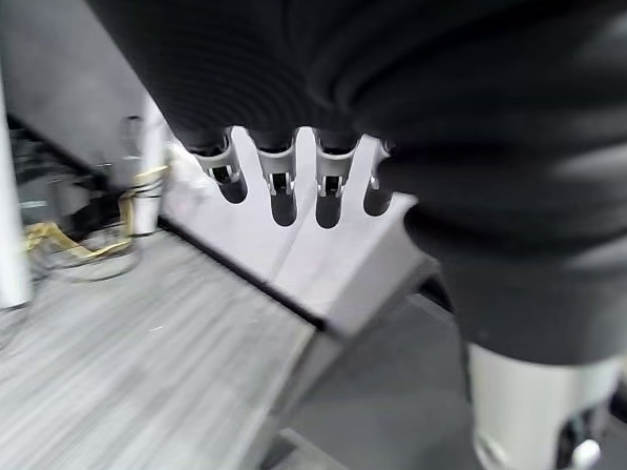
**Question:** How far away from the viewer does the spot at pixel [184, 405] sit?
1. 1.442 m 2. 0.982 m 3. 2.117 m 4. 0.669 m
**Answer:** 4. 0.669 m

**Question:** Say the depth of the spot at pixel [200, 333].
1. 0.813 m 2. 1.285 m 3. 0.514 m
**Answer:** 1. 0.813 m

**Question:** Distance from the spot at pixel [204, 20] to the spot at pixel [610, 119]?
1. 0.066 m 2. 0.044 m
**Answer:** 1. 0.066 m

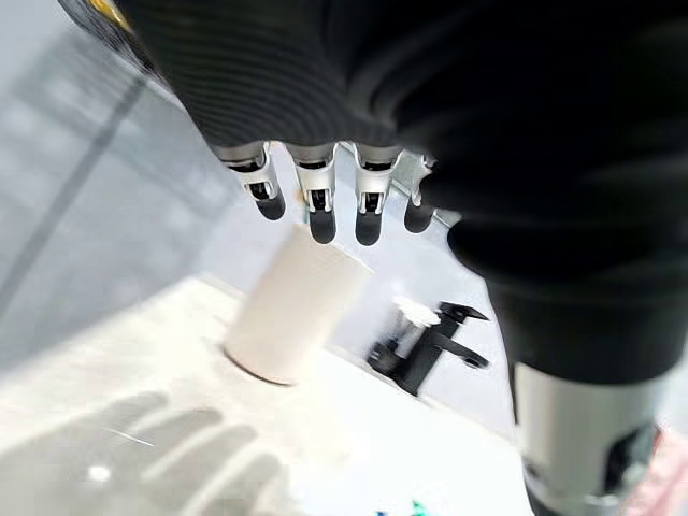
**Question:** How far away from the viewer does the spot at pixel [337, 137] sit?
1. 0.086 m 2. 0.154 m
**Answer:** 1. 0.086 m

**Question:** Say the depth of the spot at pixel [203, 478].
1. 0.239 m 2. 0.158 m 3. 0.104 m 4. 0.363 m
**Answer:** 2. 0.158 m

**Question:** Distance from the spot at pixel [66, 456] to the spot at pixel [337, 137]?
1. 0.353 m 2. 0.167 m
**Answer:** 2. 0.167 m

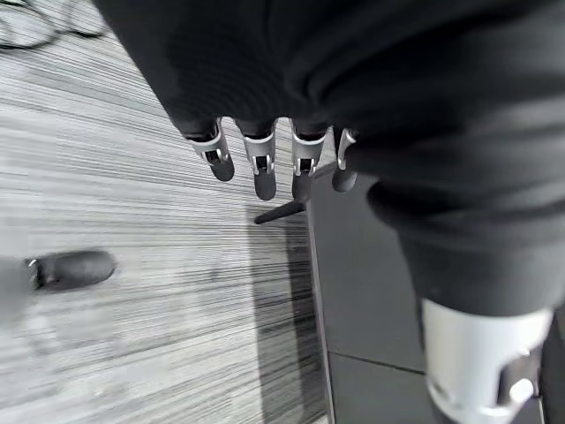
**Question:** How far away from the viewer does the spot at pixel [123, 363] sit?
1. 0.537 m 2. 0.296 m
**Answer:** 1. 0.537 m

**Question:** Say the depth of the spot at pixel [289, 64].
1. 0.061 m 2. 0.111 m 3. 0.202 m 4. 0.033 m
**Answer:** 1. 0.061 m

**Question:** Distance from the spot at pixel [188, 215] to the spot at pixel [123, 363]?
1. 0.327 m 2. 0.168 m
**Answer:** 1. 0.327 m

